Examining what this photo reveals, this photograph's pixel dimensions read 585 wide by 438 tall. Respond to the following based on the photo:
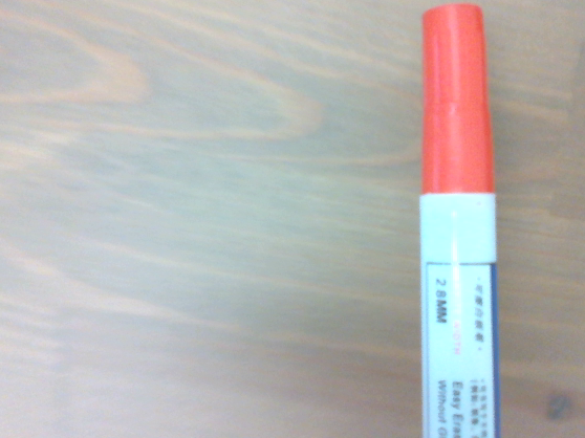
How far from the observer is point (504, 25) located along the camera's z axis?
0.167 meters

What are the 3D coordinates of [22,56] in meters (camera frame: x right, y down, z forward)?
(-0.070, -0.042, 0.167)

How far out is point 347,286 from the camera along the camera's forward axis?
17.7 cm

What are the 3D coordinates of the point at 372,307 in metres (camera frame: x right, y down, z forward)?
(0.022, 0.025, 0.178)

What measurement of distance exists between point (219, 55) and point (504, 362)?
0.373 feet

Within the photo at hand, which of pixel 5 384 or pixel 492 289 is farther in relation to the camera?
pixel 5 384

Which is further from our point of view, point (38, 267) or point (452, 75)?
point (38, 267)

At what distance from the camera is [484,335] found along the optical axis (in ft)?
0.457

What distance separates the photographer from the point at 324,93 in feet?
0.556

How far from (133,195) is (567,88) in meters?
0.120

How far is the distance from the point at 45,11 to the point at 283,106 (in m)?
0.065

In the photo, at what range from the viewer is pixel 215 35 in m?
0.167

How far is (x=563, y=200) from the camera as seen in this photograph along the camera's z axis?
0.564ft

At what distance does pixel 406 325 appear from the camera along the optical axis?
17.8cm

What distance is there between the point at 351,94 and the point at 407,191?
0.030m

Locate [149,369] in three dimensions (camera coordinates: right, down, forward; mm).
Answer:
(-40, 42, 182)

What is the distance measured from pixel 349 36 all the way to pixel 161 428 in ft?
0.396

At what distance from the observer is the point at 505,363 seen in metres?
0.176

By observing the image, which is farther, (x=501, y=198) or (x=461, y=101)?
(x=501, y=198)

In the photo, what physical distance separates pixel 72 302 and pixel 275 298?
0.183ft

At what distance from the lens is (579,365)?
176 mm
